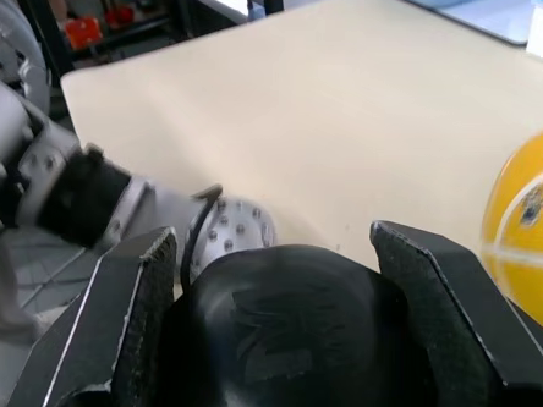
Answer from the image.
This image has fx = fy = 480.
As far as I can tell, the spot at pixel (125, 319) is 6.2 cm from the camera.
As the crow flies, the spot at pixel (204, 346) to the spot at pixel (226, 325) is 0.5 cm.
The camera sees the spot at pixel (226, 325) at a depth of 7.2 cm.
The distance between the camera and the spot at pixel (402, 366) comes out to 7.4 cm.
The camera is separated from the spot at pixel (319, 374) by 6.7 cm.
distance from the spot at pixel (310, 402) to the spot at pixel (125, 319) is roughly 2.7 cm
